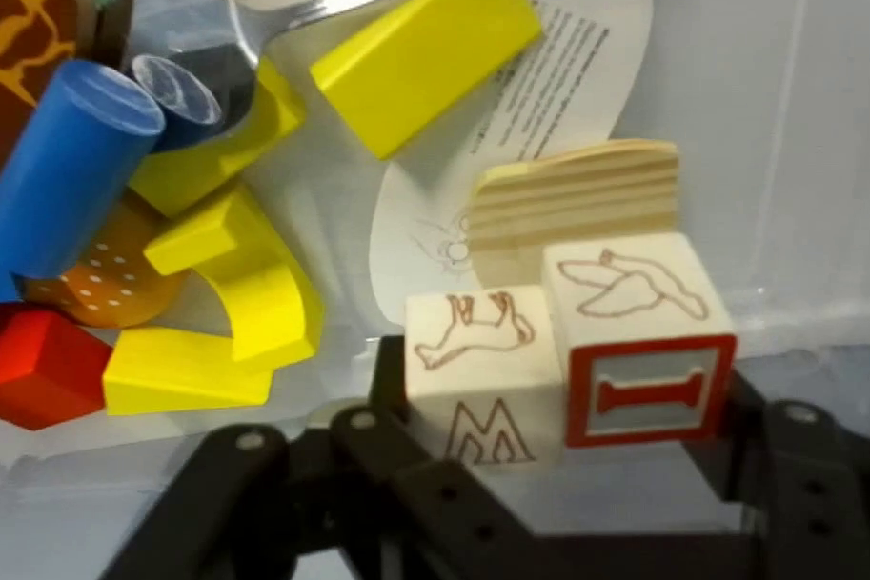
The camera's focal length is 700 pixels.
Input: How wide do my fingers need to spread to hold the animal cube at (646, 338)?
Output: 0.031 metres
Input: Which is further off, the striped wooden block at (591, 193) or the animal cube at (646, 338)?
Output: the striped wooden block
